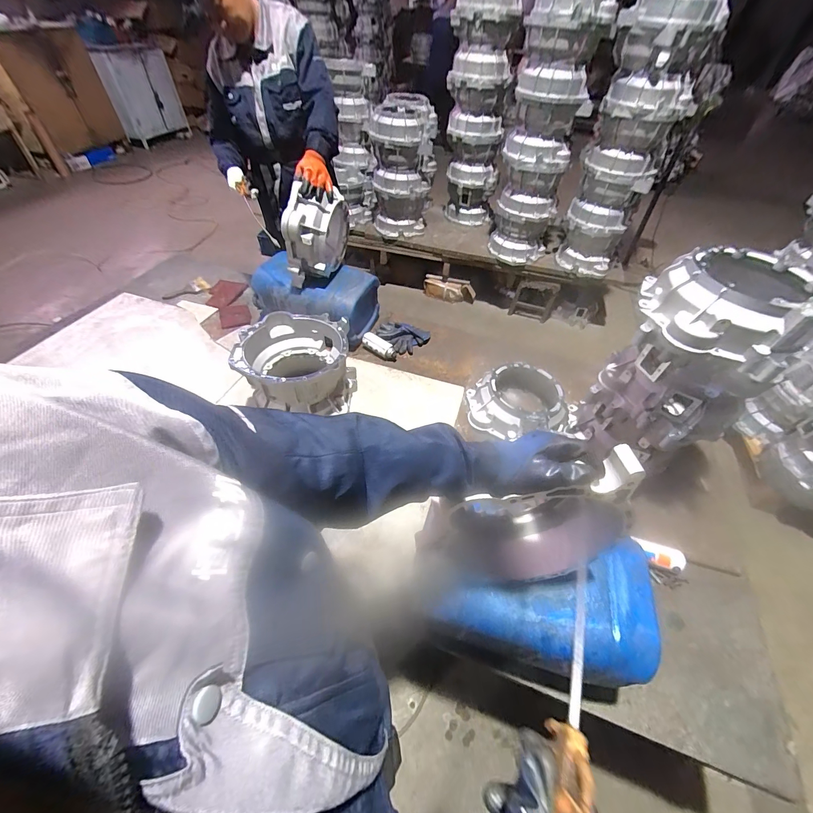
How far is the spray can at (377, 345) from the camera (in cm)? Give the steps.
Edges: (362, 337), (396, 357)
Actual span ≈ 16.2 cm
Span in the image = √((396 - 362)² + (357 - 337)²) = 39 px
Focal length ≈ 350 px
Distance = focal length · actual span / span in the image = 350 · 16.2 / 39 = 145.4 cm
